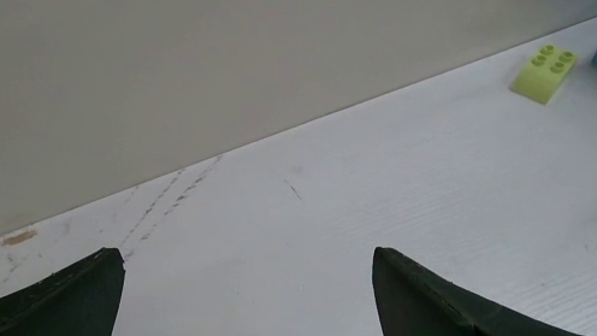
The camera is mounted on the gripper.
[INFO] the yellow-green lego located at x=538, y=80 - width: 3.2cm
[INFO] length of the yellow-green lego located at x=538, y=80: 5.1cm
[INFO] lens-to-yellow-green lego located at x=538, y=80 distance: 40.3cm
